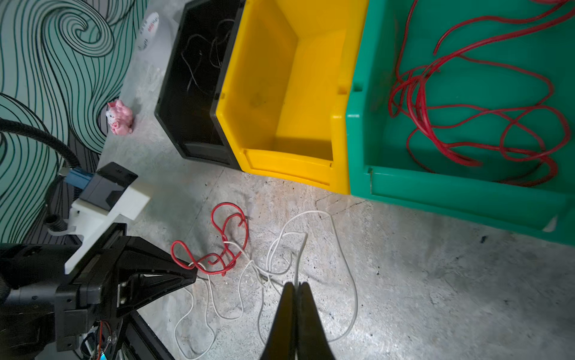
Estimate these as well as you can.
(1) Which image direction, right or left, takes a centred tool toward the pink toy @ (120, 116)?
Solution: Left
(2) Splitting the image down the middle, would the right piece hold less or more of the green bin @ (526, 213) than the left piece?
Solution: More
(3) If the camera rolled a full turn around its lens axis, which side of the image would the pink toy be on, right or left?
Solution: Left
